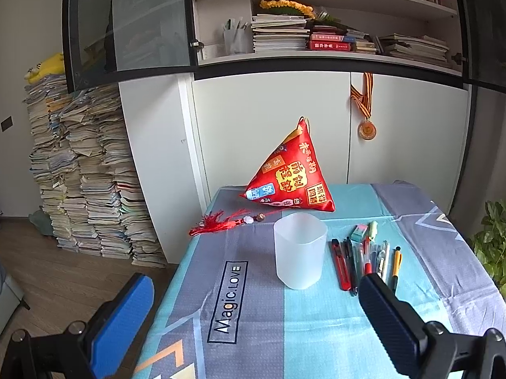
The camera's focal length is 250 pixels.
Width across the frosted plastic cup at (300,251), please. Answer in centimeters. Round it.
My estimate is 7 cm.
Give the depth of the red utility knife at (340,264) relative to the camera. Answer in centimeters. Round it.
I'd say 39 cm.
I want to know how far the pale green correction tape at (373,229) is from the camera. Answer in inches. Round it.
Roughly 18 in.
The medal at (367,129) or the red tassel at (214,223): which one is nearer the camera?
Pretty sure it's the red tassel.
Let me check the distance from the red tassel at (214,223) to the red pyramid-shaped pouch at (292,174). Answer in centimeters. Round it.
~19 cm
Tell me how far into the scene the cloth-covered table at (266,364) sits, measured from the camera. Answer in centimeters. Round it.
It's roughly 25 cm from the lens.
